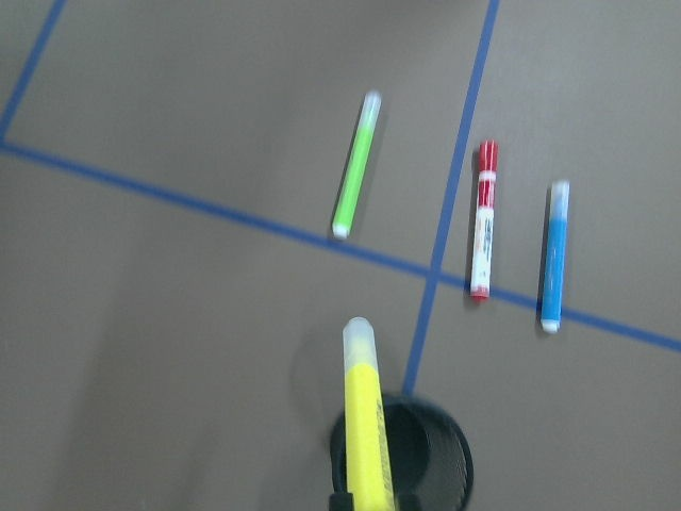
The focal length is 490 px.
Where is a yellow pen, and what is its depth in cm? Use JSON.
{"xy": [369, 479], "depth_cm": 16.0}
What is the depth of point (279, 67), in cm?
46.9
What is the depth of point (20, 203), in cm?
42.5
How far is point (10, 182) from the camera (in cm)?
42.8
